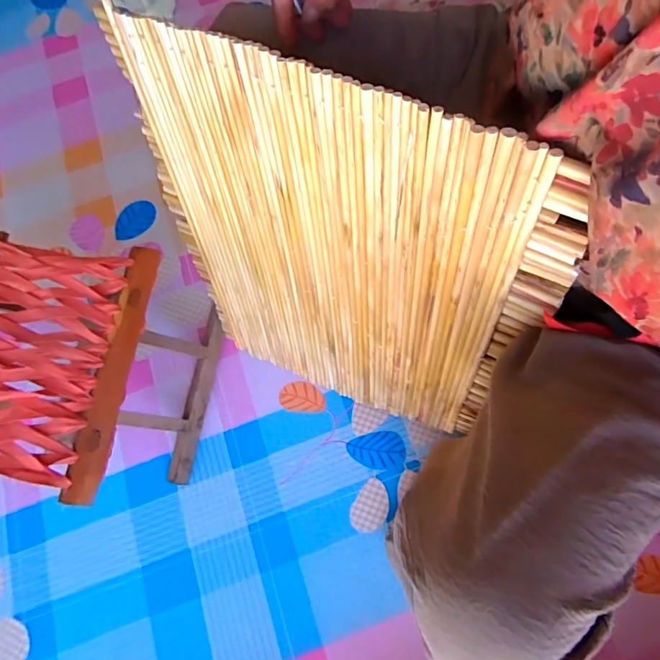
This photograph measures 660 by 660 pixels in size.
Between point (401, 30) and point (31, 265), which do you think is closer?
point (401, 30)

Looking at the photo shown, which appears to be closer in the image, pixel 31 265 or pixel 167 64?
pixel 167 64

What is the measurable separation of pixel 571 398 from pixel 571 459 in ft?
0.146

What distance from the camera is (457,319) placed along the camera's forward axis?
408mm

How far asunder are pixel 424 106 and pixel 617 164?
114 mm

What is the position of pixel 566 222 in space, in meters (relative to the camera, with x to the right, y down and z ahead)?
(0.158, -0.072, 0.275)

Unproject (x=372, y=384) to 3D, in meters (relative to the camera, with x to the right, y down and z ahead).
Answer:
(0.063, 0.077, 0.627)

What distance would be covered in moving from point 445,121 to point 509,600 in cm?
27.7

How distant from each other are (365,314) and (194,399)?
1.148 feet

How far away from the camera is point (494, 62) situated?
0.353m

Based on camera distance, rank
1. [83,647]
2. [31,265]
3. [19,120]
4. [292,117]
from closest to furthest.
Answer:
[292,117] → [31,265] → [83,647] → [19,120]

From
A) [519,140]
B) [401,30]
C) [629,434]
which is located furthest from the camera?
[401,30]

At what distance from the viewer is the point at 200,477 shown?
2.281 ft

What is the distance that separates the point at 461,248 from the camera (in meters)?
0.332

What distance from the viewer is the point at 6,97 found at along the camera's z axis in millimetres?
910

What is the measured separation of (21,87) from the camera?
0.909 m

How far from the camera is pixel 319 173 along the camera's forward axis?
1.162 feet

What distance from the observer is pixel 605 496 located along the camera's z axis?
0.842 feet

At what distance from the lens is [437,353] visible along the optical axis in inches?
18.69

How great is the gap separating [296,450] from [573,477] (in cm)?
48.1

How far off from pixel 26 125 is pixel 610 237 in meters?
1.086

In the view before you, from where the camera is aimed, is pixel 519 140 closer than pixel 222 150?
Yes

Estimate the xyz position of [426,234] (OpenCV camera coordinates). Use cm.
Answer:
(7.9, -7.8, 34.2)
